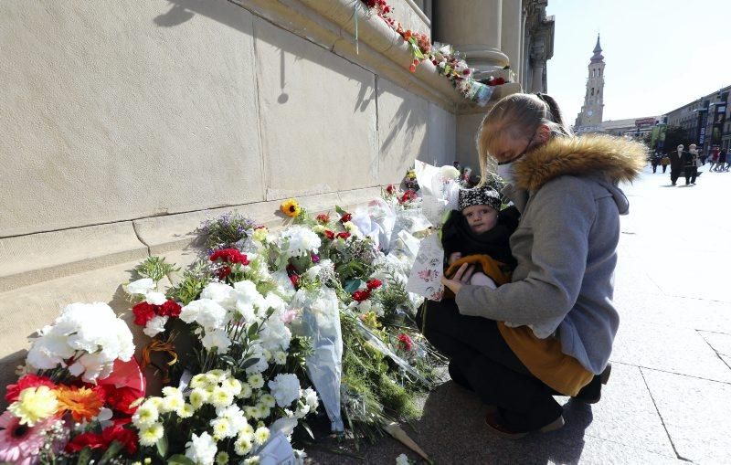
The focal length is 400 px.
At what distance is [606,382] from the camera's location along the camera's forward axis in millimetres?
2145

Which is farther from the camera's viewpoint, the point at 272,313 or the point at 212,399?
the point at 272,313

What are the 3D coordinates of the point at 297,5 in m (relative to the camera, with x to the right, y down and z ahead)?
(-0.56, -1.86, 3.29)

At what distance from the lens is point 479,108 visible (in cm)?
795

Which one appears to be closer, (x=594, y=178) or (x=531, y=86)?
(x=594, y=178)

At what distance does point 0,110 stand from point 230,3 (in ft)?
5.46

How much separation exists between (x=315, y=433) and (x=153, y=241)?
1.34 meters

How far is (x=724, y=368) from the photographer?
2342 millimetres

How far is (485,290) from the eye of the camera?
5.50ft

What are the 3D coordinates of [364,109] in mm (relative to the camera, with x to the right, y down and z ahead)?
(-15, -1393, 4523)

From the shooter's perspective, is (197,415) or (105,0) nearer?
(197,415)

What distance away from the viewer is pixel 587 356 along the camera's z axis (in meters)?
1.64

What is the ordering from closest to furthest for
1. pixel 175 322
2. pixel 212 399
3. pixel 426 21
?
pixel 212 399, pixel 175 322, pixel 426 21

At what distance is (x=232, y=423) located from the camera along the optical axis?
53.0 inches

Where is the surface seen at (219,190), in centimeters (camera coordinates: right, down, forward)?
(-99, -29, 273)

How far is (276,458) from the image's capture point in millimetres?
1435

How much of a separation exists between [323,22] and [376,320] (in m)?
2.73

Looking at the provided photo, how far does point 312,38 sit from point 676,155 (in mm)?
18427

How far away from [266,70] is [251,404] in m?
2.44

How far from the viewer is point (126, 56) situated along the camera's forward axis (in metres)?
2.13

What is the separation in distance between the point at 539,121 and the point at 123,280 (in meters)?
2.02

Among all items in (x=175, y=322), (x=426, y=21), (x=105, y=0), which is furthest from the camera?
(x=426, y=21)

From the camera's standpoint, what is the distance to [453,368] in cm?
220
